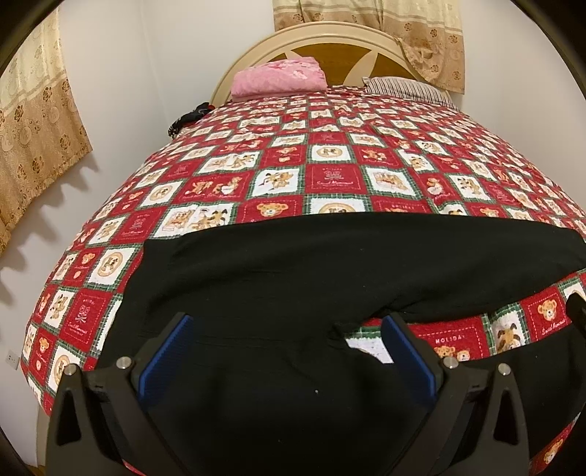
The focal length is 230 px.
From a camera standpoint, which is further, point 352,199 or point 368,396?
point 352,199

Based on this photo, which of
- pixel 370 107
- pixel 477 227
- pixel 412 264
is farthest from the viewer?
pixel 370 107

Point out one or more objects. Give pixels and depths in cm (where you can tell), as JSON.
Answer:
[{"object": "cream headboard", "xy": [256, 51]}, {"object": "folded pink cloth", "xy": [278, 79], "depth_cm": 101.9}, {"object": "red patchwork quilt", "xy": [286, 172], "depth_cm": 37.2}, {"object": "striped pillow", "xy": [407, 90], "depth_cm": 98.0}]

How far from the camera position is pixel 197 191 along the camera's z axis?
0.389m

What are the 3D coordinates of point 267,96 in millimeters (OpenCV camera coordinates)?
(-113, -901, 1092)

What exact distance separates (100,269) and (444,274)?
473 mm

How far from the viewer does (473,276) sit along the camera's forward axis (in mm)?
178

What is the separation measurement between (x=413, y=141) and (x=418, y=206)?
0.314 m

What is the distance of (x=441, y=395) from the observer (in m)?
0.047

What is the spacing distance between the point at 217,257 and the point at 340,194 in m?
0.194

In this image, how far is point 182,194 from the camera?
38.7 centimetres

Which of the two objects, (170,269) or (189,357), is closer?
(189,357)

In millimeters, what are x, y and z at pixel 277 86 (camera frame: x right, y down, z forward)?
(-52, -939, 1038)

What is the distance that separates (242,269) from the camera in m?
0.223

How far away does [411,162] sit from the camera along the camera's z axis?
15.17 inches

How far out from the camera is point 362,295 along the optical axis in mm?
187

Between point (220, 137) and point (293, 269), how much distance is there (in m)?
0.607

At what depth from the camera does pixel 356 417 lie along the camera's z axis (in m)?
0.123
